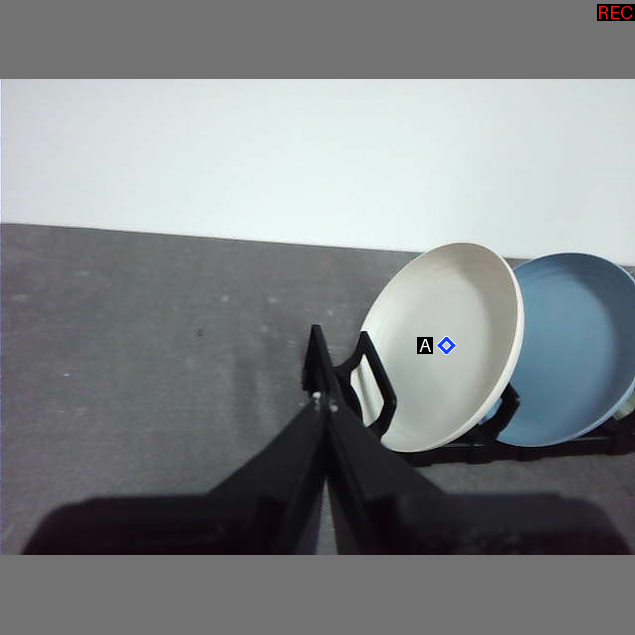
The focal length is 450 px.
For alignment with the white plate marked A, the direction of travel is right.
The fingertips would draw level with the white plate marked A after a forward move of 273 mm.
